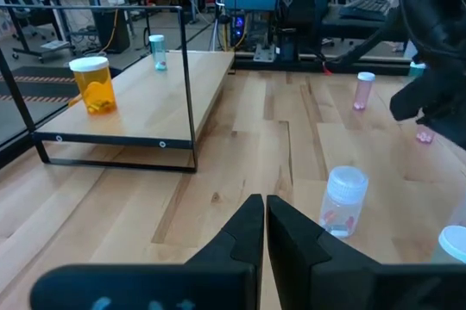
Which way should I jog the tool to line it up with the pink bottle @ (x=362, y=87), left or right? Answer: right
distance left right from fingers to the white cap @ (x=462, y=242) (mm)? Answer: right: 134
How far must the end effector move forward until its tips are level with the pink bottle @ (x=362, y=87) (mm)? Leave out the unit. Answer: 384
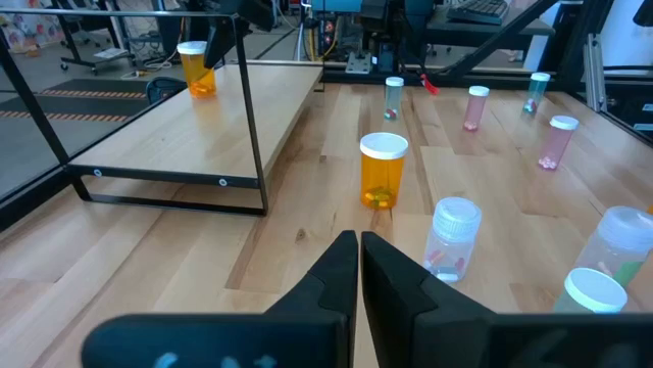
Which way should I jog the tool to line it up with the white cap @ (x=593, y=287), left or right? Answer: right
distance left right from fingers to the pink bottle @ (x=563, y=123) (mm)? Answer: right: 248
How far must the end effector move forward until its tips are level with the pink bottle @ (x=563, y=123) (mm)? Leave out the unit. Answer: 269
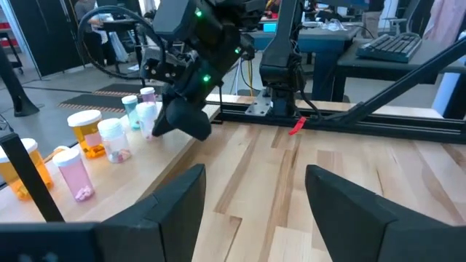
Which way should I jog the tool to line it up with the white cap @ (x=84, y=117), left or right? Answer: left
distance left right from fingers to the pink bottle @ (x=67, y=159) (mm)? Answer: left: 200
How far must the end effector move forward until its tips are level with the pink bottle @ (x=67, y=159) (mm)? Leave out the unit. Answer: 141
